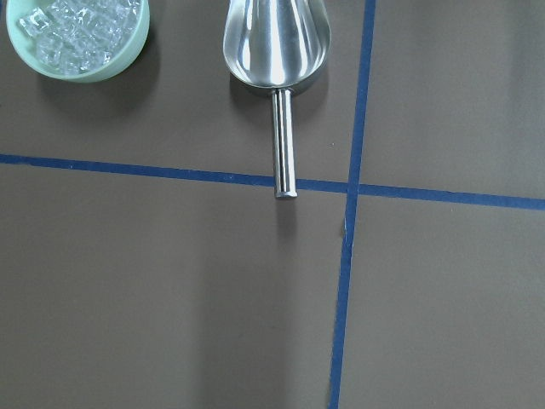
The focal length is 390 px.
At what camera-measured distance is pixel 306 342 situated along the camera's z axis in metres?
0.371

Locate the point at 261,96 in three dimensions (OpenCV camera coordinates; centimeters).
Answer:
(-1.2, -10.4, 38.5)

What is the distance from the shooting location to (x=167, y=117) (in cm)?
40.0

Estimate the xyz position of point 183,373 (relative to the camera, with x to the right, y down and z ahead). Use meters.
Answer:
(-0.087, 0.166, 0.382)

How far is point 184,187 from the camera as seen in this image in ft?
1.291

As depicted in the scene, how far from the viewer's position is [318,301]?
1.219 ft

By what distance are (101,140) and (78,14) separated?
120mm

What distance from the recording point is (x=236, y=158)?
389mm

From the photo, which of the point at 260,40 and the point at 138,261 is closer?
the point at 260,40

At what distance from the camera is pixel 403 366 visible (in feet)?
1.179

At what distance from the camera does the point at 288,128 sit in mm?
336

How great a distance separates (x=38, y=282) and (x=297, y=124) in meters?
0.310

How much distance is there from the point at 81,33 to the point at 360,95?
274 mm

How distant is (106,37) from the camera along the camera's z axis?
37.2 cm

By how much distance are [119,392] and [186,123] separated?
275 millimetres

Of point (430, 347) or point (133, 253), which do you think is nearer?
point (430, 347)

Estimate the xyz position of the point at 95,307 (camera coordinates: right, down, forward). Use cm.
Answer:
(-17.9, 10.5, 39.7)

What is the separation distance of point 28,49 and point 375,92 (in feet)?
1.095

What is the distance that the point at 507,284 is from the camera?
353 mm

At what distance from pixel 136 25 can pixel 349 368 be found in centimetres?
36.7
